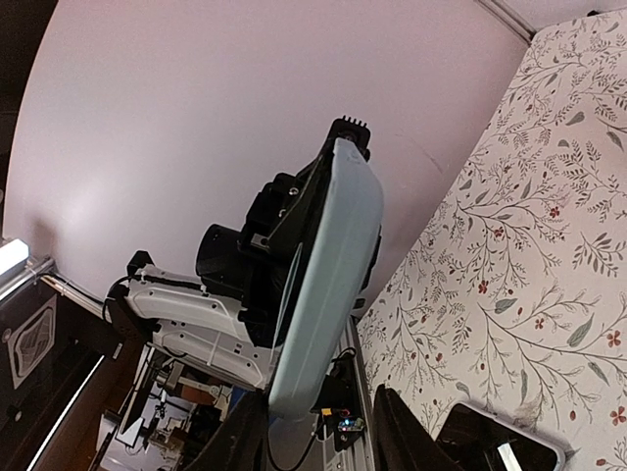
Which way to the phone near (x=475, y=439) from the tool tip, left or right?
It's right for the phone near (x=475, y=439).
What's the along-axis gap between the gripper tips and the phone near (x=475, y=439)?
Around 3.2 inches to go.
